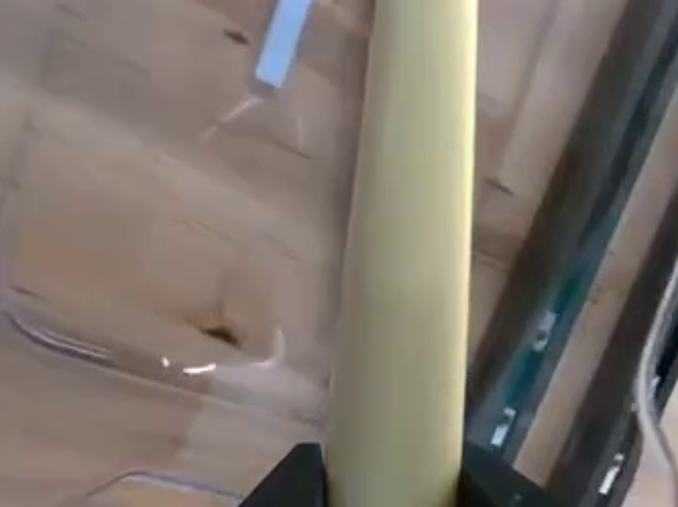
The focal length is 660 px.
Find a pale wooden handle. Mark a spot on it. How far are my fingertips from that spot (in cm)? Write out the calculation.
Where the fingertips would meet: pixel (391, 466), depth: about 10.9 cm
Pale wooden handle: pixel (402, 347), depth: about 9.2 cm
Ahead = object depth - fingertip depth = 9.2 - 10.9 = -1.7 cm
Right of the fingertips: about 0.0 cm
Down from the fingertips: about -1.9 cm
Distance = sqrt(ahead^2 + right^2 + down^2) = sqrt((-1.7)^2 + 0.0^2 + (-1.9)^2) = 2.5 cm
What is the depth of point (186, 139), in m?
0.20
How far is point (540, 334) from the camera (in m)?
0.25
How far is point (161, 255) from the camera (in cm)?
20.5
